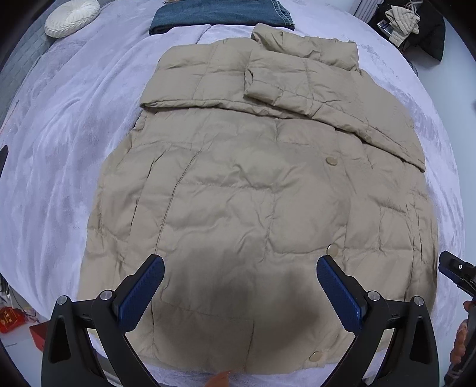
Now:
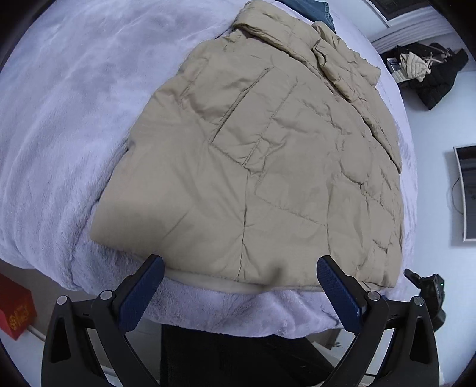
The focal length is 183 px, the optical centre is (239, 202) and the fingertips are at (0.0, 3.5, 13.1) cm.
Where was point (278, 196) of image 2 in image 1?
[180, 300]
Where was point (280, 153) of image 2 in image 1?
[176, 260]
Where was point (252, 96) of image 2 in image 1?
[139, 208]
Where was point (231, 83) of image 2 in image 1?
[124, 201]
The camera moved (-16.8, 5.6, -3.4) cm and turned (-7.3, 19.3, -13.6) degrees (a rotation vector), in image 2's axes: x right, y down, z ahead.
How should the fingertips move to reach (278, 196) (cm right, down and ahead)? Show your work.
Match in image 1: (180, 300)
Lens distortion: significant, but it mostly cancels in the depth
Corrected for the turn = (180, 300) rotated by (7.3, -19.3, 13.6) degrees = (83, 262)
Disparity in x = 83 - 278 = -195 px
Pixels from centre = 83 - 239 = -156 px
Depth = (focal length · move right - pixels from centre · move ahead) / disparity = (183 · (-16.8) - (-156) · (-3.4)) / (-195) = (-3074.4 - 530.4) / (-195) = -3604.8 / (-195) = 18.5 cm
Right of the camera = (x - centre x) · depth / focal length = (278 - 239) · 18.5 / 183 = 3.9 cm
Down from the camera = (y - centre y) · depth / focal length = (196 - 202) · 18.5 / 183 = -0.6 cm
From the fingertips = (right, down, depth) - fingertips = (3.9, -0.6, 18.5) - (0.0, 3.5, 13.1) = (3.9, -4.1, 5.4) cm
Is that point where the fingertips would close? no
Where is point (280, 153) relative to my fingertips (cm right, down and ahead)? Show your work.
Match in image 1: (176, 260)
Lens distortion: small
Corrected for the turn = (176, 260) rotated by (7.3, -19.3, 13.6) degrees = (86, 217)
Disparity in x = 86 - 280 = -194 px
Pixels from centre = 86 - 239 = -153 px
Depth = (focal length · move right - pixels from centre · move ahead) / disparity = (183 · (-16.8) - (-153) · (-3.4)) / (-194) = (-3074.4 - 520.2) / (-194) = -3594.6 / (-194) = 18.5 cm
Right of the camera ≈ 4.4 cm
Down from the camera ≈ -5.1 cm
From the fingertips = (right, down, depth) - fingertips = (4.4, -5.1, 18.5) - (0.0, 3.5, 13.1) = (4.4, -8.6, 5.4) cm
Is that point where the fingertips would close? no
